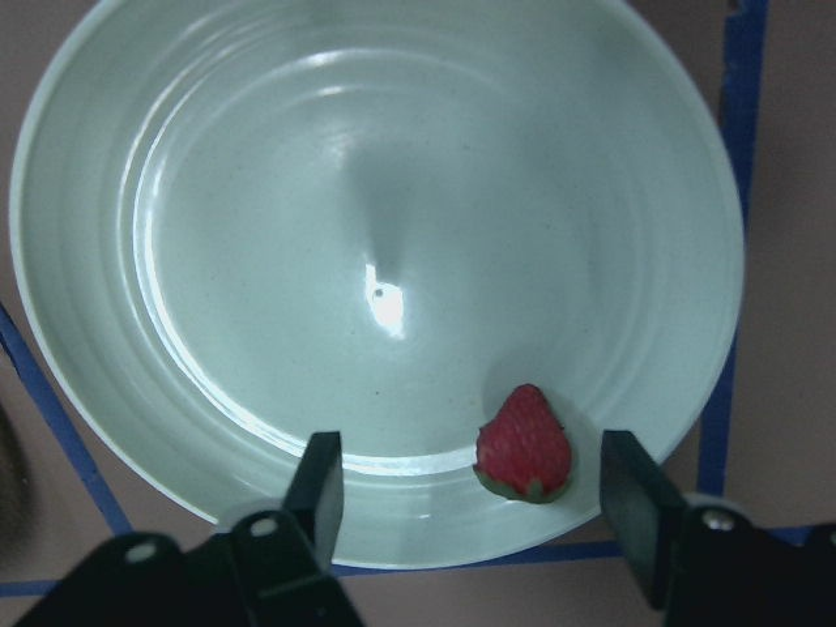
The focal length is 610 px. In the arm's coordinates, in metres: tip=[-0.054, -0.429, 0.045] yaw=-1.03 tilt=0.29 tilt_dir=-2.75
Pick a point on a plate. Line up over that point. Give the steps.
Plate: at (358, 218)
Spot straight below the gripper: (472, 365)
Offset right in the picture ~ -0.033 m
Offset up in the picture ~ 0.050 m
Picture right, in the arm's axes = (cos(yaw), sin(yaw)) = (cos(-1.03), sin(-1.03)) = (0.515, -0.857)
Picture up, in the arm's axes = (-sin(yaw), cos(yaw)) = (0.857, 0.515)
Move = offset right * picture right + offset up * picture up = -0.033 * (0.515, -0.857) + 0.050 * (0.857, 0.515) = (0.026, 0.054) m
Target = tip + move = (-0.054, -0.429) + (0.026, 0.054) = (-0.028, -0.375) m
Distance to move = sqrt(0.026**2 + 0.054**2) = 0.060 m
Lined up to begin with (within 0.02 m)? 0.060 >= 0.02, so no
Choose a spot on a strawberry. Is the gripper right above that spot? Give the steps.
Strawberry: at (524, 453)
Spot straight below the gripper: (472, 365)
Offset right in the picture ~ 0.017 m
Offset up in the picture ~ -0.018 m
Picture right, in the arm's axes = (cos(yaw), sin(yaw)) = (cos(-1.03), sin(-1.03)) = (0.515, -0.857)
Picture up, in the arm's axes = (-sin(yaw), cos(yaw)) = (0.857, 0.515)
Move = offset right * picture right + offset up * picture up = 0.017 * (0.515, -0.857) + (-0.018) * (0.857, 0.515) = (-0.007, -0.024) m
Target = tip + move = (-0.054, -0.429) + (-0.007, -0.024) = (-0.061, -0.453) m
Distance to move = sqrt((-0.007)**2 + (-0.024)**2) = 0.025 m
Lined up (within 0.02 m)? 0.025 >= 0.02, so no
